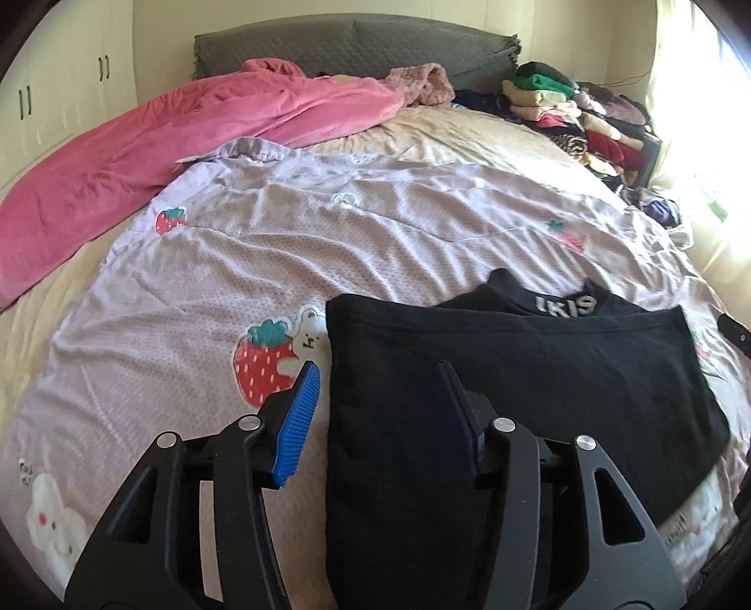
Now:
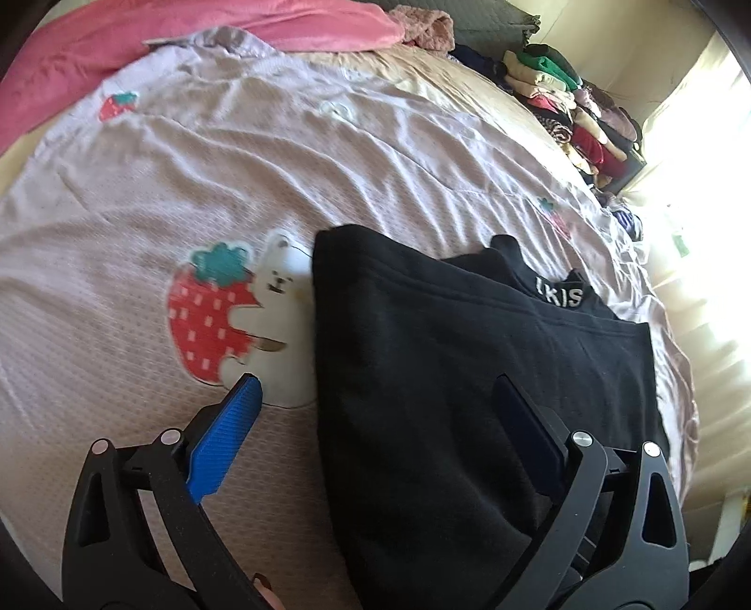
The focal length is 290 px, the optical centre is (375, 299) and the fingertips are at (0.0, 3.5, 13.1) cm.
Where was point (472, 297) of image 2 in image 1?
[459, 329]
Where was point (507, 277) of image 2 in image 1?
[500, 304]
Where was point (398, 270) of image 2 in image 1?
[389, 319]
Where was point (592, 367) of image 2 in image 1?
[607, 364]
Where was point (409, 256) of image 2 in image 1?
[394, 309]
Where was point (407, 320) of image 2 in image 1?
[396, 357]
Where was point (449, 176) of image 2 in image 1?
[448, 231]
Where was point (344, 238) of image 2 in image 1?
[339, 305]
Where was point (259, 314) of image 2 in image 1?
[297, 363]
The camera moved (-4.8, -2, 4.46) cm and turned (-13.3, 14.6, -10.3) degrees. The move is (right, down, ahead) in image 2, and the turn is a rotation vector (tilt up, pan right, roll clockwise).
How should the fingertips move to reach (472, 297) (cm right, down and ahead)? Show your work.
In image 1: (459, 329)
Lens distortion: small
Corrected for the turn = (459, 329) rotated by (13.3, -14.6, 10.3) degrees = (382, 269)
Shift in x = 382 − 472 = -90 px
Pixels from centre = 382 − 375 = 7 px
Depth = (focal length × move right − pixels from centre × move ahead) / shift = (290 × (-4.8) − 7 × 4.46) / (-90) = (-1392 − 31.22) / (-90) = -1423.22 / (-90) = 15.8 cm
Right of the camera ≈ 5.5 cm
Down from the camera ≈ -0.1 cm
From the fingertips = (right, down, depth) − fingertips = (5.5, -0.1, 15.8) − (0.0, 3.5, 13.1) = (5.5, -3.6, 2.7) cm
Would closing now pinch that exact spot? no
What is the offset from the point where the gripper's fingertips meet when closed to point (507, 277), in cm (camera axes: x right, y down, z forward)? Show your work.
In image 1: (500, 304)
Lens distortion: small
Corrected for the turn = (500, 304) rotated by (13.3, -14.6, 10.3) degrees = (424, 253)
Shift in x = 424 − 507 = -83 px
Pixels from centre = 424 − 375 = 49 px
Depth = (focal length × move right − pixels from centre × move ahead) / shift = (290 × (-4.8) − 49 × 4.46) / (-83) = (-1392 − 218.54) / (-83) = -1610.54 / (-83) = 19.4 cm
Right of the camera ≈ 9.5 cm
Down from the camera ≈ -1.6 cm
From the fingertips = (right, down, depth) − fingertips = (9.5, -1.6, 19.4) − (0.0, 3.5, 13.1) = (9.5, -5.1, 6.3) cm
Would closing now pinch that exact spot? no
